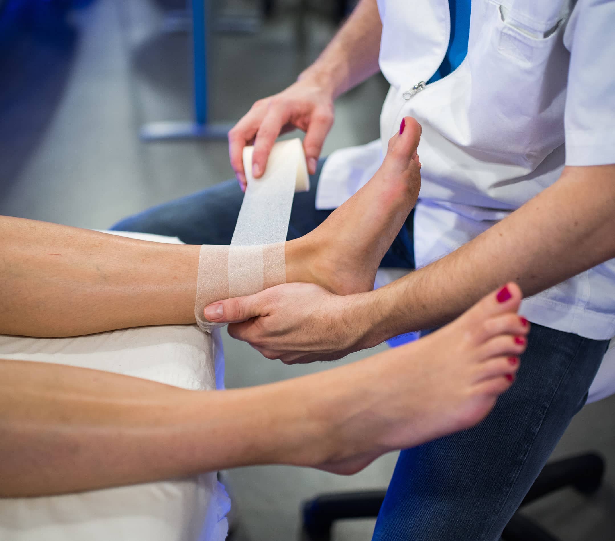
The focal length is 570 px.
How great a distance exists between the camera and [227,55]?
3.12 metres

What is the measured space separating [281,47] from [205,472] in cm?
299

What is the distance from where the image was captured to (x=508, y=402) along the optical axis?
74 centimetres

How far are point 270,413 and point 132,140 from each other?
1.99m

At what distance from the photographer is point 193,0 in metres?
2.12

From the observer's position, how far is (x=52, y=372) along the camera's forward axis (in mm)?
640

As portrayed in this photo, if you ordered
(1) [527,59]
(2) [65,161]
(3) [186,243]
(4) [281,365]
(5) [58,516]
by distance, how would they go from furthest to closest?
1. (2) [65,161]
2. (4) [281,365]
3. (3) [186,243]
4. (1) [527,59]
5. (5) [58,516]

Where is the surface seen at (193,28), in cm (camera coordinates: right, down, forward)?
(-45, -96, 224)

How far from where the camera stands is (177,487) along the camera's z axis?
0.62 m

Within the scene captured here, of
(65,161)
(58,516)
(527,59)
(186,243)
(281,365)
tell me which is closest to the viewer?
(58,516)

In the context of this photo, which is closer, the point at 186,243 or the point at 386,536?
the point at 386,536

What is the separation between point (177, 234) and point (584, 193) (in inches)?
26.8

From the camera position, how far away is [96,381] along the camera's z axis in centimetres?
64

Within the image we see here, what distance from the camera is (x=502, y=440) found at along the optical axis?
0.73 m

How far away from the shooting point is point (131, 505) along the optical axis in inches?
23.5

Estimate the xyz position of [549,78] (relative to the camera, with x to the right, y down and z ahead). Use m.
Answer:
(0.31, -0.25, 0.72)

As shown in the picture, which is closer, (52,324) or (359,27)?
(52,324)

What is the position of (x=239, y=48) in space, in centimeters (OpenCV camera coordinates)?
(-39, -127, 321)

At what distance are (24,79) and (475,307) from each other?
2.70 meters

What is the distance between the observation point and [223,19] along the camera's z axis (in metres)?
3.50

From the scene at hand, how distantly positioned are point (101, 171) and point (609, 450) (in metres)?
1.88

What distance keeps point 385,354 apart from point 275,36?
3127 mm
